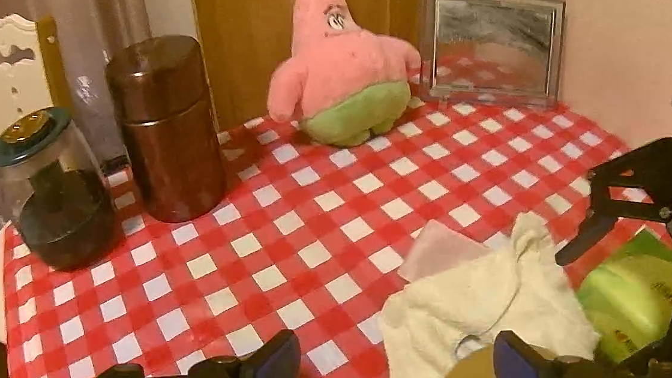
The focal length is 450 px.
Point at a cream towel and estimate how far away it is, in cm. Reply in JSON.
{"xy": [515, 287], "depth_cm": 37.2}
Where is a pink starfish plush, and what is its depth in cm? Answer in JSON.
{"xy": [342, 81], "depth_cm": 51.0}
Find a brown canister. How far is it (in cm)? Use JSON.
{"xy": [155, 78], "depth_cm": 37.1}
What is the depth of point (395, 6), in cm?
65.5
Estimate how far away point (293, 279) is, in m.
0.433
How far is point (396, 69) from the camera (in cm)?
55.5
